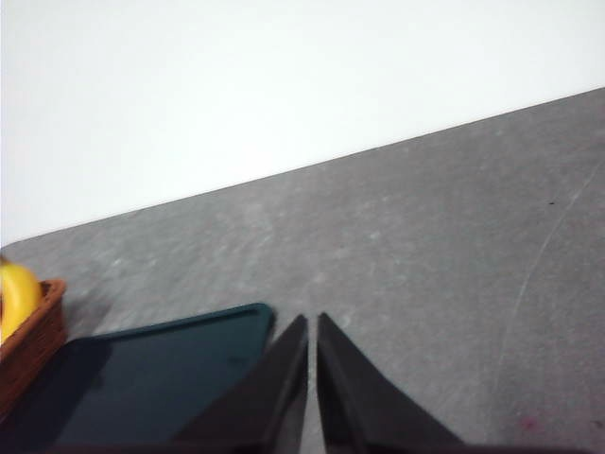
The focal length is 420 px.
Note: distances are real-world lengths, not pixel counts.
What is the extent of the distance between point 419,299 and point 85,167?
696mm

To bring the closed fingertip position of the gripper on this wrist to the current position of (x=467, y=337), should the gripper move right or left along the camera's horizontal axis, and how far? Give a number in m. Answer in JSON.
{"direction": "right", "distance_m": 0.121}

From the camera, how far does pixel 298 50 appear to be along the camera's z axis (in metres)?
0.659

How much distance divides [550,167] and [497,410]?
33.5 cm

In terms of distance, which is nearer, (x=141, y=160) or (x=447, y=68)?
(x=447, y=68)

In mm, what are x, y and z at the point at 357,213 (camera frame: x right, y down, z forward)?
(62, -16, 556)

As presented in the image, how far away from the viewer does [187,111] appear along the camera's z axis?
73.0 cm

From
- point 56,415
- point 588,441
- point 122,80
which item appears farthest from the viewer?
point 122,80

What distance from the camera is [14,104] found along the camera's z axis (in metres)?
0.759

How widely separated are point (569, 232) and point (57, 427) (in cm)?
50.5

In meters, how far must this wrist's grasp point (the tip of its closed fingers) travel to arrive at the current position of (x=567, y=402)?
0.228

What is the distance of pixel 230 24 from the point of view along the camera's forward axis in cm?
65.1

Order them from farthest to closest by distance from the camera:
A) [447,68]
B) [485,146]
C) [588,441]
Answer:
[447,68] > [485,146] > [588,441]

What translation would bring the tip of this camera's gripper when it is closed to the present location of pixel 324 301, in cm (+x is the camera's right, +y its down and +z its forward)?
(1.4, 4.6, 30.2)

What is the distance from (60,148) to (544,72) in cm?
83.2

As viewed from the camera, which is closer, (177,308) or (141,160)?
(177,308)

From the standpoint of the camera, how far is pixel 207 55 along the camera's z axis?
67.8cm

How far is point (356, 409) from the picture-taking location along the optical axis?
2.93 inches

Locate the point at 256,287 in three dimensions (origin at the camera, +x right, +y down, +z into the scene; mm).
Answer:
(-61, 70, 484)

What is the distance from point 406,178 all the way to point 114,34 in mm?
510

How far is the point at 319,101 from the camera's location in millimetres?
695

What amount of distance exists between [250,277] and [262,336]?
11.7cm

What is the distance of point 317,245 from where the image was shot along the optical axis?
0.520 m

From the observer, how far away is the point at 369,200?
0.575 metres

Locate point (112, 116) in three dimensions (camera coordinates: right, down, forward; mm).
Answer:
(-345, -191, 750)

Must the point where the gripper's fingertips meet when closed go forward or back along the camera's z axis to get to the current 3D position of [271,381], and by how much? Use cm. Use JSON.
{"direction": "back", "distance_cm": 3.9}

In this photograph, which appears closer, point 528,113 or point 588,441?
point 588,441
